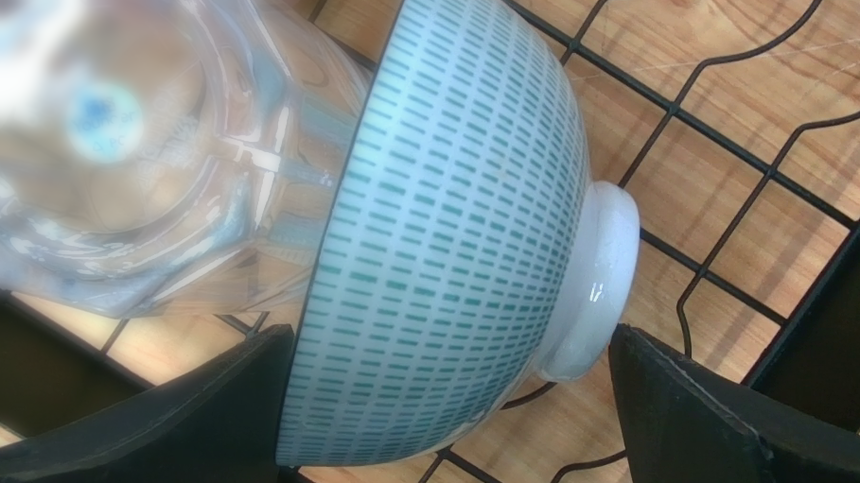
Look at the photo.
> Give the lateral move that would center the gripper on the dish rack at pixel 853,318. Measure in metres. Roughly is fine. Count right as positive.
0.11
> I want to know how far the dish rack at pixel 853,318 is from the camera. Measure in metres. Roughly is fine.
0.17
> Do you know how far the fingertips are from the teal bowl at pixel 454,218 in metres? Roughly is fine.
0.05
